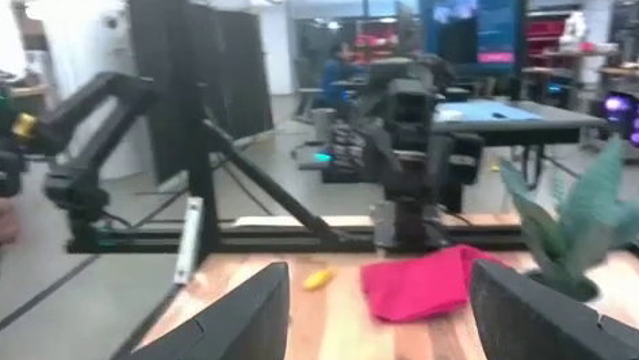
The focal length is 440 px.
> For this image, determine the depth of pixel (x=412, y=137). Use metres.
Approximately 0.53 m.
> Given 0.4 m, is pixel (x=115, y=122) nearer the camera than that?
No.
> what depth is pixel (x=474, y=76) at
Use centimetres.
Approximately 113 cm.
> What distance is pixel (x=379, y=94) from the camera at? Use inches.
Approximately 23 in.
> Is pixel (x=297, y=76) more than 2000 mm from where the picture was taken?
Yes.
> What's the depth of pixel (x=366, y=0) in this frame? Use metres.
Approximately 4.77 m.
